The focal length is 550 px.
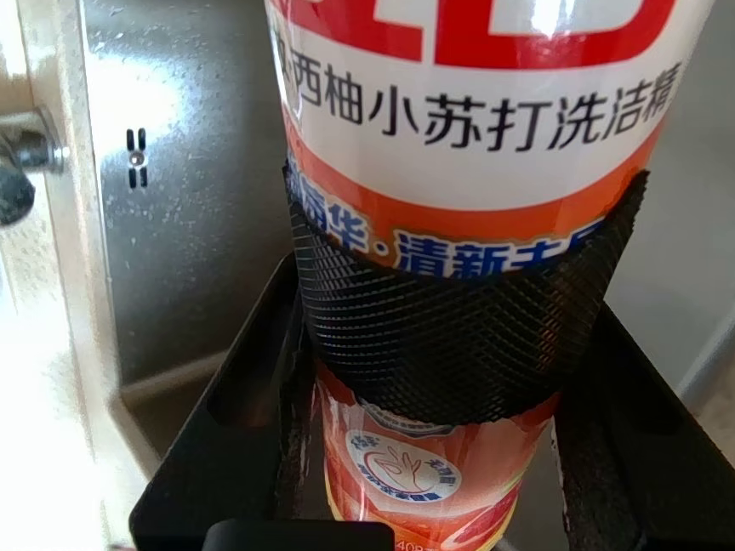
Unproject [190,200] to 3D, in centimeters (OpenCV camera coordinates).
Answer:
(-15.1, -6.4, 47.4)

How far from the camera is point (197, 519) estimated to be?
73 millimetres

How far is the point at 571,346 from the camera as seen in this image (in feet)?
0.285

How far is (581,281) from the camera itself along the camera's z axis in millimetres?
76

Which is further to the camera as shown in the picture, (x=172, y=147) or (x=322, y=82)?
(x=172, y=147)

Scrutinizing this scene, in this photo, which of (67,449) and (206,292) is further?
(67,449)

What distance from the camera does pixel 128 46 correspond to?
38.8cm

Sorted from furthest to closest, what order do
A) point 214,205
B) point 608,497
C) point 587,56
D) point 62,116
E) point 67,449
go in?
point 67,449
point 214,205
point 62,116
point 608,497
point 587,56

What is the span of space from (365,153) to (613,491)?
0.061 metres

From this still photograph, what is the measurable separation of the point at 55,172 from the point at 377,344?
0.440 m

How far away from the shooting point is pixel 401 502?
110 mm

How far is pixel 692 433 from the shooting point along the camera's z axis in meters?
0.083

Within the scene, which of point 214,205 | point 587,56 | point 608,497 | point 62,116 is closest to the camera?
point 587,56

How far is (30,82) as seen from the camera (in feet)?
1.427

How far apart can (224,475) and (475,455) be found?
0.044 metres

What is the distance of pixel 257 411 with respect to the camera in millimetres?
91

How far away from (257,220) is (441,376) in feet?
1.505

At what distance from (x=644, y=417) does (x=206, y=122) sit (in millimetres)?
426

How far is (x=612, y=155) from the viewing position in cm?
6.3

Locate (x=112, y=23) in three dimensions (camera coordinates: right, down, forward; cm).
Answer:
(-17.1, -16.9, 37.5)

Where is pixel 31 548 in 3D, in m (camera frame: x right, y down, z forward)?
(-0.428, 0.349, 0.694)

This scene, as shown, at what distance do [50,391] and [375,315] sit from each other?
645 mm

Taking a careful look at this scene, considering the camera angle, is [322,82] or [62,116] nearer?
[322,82]
